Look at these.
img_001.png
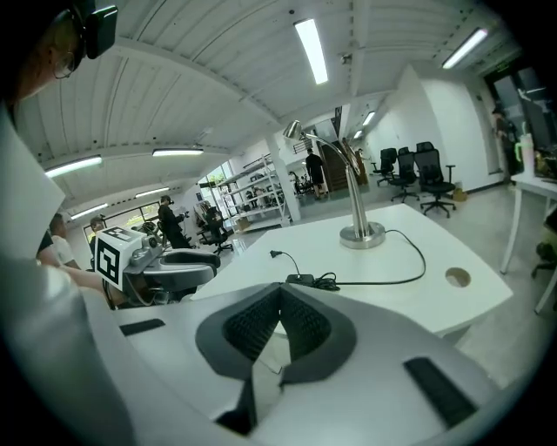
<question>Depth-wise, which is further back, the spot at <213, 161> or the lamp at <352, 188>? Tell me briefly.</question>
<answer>The spot at <213, 161> is further away.</answer>
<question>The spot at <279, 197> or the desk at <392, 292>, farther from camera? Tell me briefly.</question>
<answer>The spot at <279, 197> is further away.</answer>
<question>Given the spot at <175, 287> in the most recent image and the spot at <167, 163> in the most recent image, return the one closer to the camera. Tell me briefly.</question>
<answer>The spot at <175, 287> in the most recent image is nearer.</answer>
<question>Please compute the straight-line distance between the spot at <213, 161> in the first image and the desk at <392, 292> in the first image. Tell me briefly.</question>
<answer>That's roughly 542cm.</answer>
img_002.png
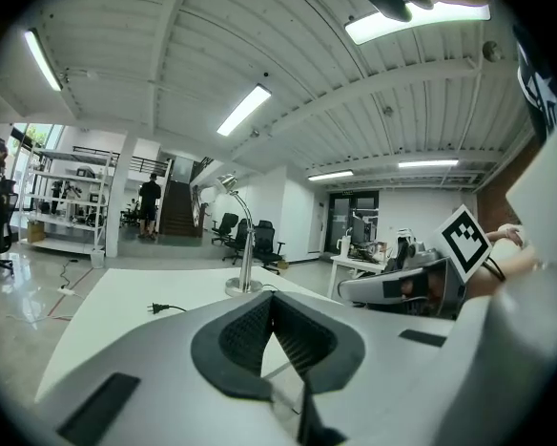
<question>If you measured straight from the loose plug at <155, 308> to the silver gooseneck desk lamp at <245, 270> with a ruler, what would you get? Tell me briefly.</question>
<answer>Estimated: 33cm.</answer>
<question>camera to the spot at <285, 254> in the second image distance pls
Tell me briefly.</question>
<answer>Maybe 400cm.</answer>
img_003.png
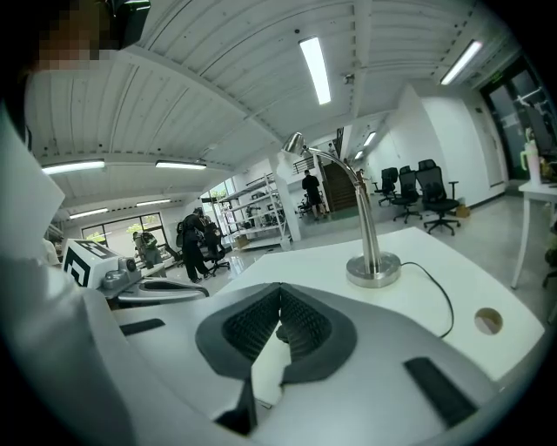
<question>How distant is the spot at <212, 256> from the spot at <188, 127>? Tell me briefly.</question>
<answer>About 276cm apart.</answer>
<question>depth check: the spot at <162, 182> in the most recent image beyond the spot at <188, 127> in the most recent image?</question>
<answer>Yes</answer>
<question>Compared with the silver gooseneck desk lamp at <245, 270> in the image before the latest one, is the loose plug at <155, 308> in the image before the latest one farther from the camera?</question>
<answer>No</answer>
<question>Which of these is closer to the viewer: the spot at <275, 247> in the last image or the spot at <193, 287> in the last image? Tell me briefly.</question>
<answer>I'd say the spot at <193, 287> in the last image.</answer>
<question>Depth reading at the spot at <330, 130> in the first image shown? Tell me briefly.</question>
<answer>The depth is 468cm.</answer>
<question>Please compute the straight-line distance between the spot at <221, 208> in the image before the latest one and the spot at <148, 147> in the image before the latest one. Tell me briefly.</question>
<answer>Estimated: 357cm.</answer>
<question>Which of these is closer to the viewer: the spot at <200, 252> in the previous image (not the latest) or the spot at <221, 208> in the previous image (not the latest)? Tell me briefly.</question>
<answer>Should be the spot at <200, 252> in the previous image (not the latest).</answer>
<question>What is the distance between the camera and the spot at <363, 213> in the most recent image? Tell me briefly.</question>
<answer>It's about 31cm away.</answer>
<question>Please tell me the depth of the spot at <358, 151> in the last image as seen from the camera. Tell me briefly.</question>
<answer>Somewhere near 463cm.</answer>
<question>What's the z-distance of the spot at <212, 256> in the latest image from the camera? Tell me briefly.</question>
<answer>283cm from the camera.</answer>
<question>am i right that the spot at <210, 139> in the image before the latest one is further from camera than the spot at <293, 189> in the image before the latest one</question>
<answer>No</answer>
